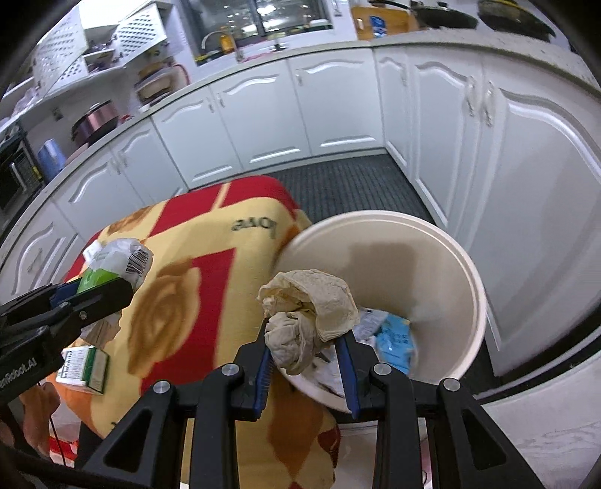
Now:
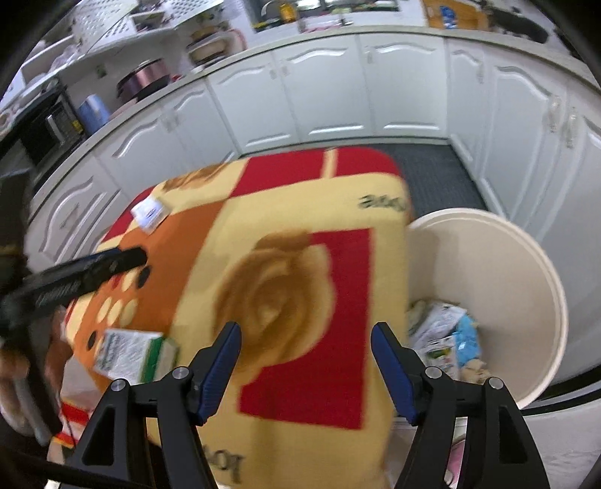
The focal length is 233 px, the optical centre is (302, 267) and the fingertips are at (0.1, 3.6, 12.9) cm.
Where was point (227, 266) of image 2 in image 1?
[140, 292]
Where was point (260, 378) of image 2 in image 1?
[152, 371]
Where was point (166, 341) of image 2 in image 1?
[99, 350]
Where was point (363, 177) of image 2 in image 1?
[241, 204]
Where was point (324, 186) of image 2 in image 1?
[212, 217]
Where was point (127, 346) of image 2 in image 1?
[75, 358]
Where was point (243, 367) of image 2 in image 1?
[142, 364]
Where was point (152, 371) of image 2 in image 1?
[89, 372]
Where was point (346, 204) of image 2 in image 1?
[223, 230]
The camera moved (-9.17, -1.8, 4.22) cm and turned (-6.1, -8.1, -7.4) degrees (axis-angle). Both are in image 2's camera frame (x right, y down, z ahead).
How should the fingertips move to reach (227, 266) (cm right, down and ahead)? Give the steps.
Match in image 1: (140, 292)
Lens distortion: too large to triangulate
Depth ≈ 21.6 cm
Right of the camera ≈ -7.3 cm
Down from the camera ≈ -0.1 cm
From the fingertips = (right, down, depth) - fingertips = (-7.3, -0.1, 21.6) - (0.1, 3.6, 12.9) = (-7.4, -3.7, 8.7) cm
Would the fingertips close on that exact spot? no
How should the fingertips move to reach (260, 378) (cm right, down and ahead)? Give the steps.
Match in image 1: (152, 371)
Lens distortion: too large to triangulate
Depth ≈ 14.6 cm
Right of the camera ≈ -2.9 cm
Down from the camera ≈ 7.7 cm
From the fingertips = (right, down, depth) - fingertips = (-2.9, 7.7, 14.6) - (0.1, 3.6, 12.9) = (-3.0, 4.1, 1.7) cm
Would the fingertips close on that exact spot? no
